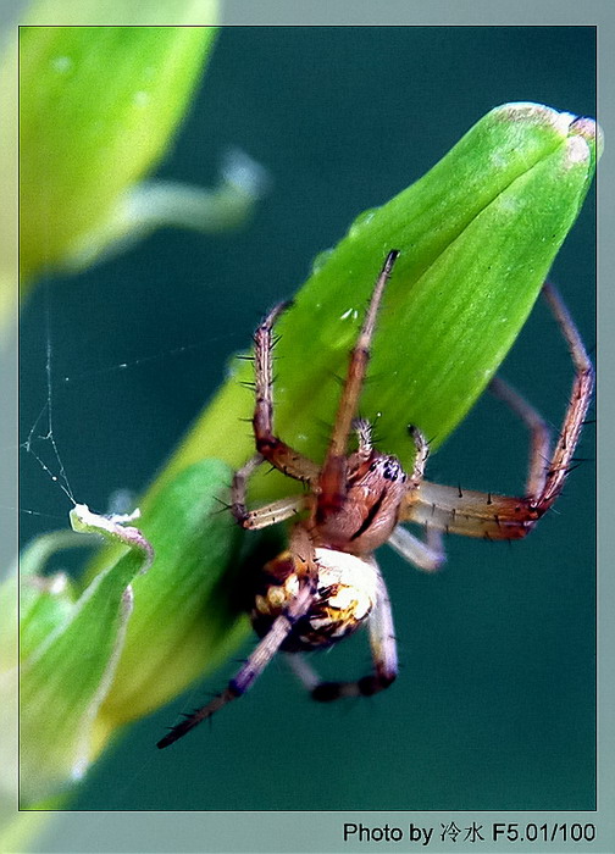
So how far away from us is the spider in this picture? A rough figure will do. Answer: Roughly 0.07 metres
